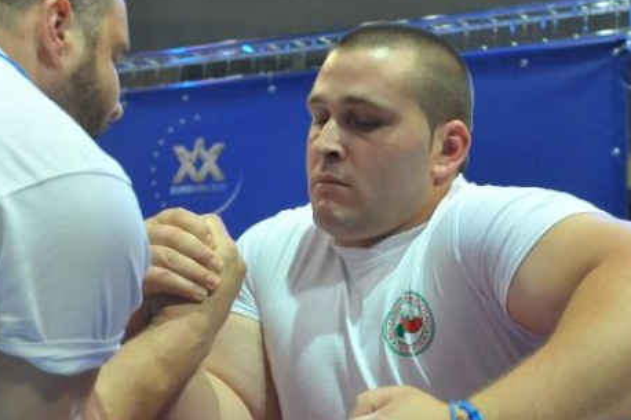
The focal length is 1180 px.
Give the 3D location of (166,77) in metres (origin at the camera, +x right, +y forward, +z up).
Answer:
(-0.83, 6.61, 0.73)

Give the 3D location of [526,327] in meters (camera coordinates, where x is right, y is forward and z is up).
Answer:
(0.28, 1.53, -0.15)

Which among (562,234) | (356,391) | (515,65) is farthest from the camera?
(515,65)

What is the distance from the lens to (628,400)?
114cm

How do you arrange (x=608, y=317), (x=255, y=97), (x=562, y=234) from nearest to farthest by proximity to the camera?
1. (x=608, y=317)
2. (x=562, y=234)
3. (x=255, y=97)

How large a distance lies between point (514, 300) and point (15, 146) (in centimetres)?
70

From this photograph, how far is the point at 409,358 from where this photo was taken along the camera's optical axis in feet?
5.56

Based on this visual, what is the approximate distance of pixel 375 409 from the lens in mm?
1064

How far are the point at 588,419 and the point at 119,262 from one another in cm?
48

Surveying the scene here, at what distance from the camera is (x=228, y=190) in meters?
4.01

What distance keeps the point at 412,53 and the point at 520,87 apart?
1.51m

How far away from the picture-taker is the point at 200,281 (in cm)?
148

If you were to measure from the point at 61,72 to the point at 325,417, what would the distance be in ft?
2.25

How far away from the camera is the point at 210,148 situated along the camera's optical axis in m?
4.10

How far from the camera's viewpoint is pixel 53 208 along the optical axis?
1.06 m

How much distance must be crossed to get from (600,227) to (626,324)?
0.85 feet

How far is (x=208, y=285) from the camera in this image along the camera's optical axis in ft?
4.89

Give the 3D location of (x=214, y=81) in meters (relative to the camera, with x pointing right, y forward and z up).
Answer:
(-0.35, 4.11, 0.44)

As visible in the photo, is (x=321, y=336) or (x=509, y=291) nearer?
(x=509, y=291)

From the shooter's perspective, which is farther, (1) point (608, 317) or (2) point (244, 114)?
(2) point (244, 114)

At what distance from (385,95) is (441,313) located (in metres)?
0.38

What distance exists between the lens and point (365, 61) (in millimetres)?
1877
